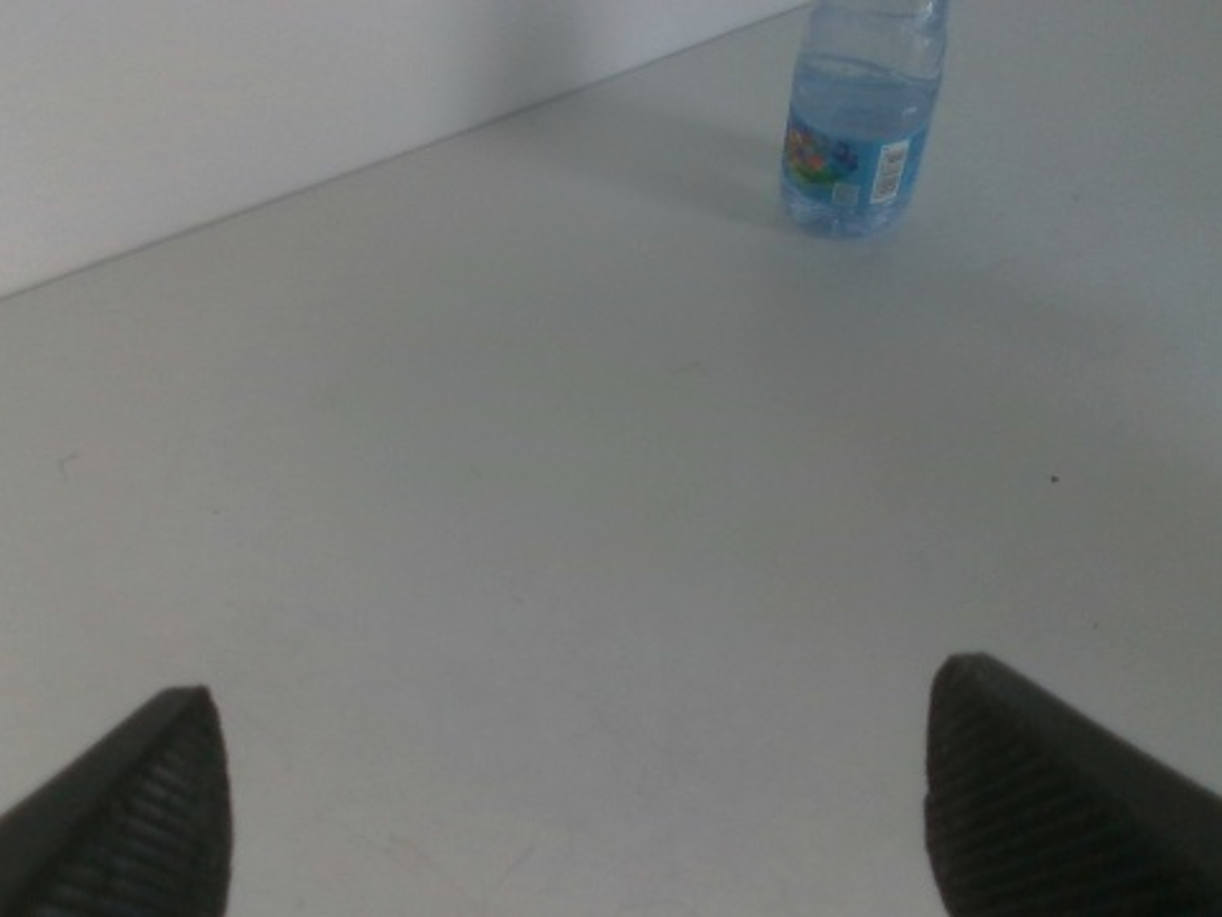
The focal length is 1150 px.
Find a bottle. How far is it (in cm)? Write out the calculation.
Location: (861, 115)
Edges: (791, 103), (927, 124)
Size in the image = √((927 - 791)² + (124 - 103)²) = 138 px
Actual size ≈ 6.3 cm
Depth = focal length × actual size / size in the image = 1150 × 6.3 / 138 = 52.5 cm
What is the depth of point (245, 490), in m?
0.497
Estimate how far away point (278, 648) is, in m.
0.446
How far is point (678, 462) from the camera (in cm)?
49.5
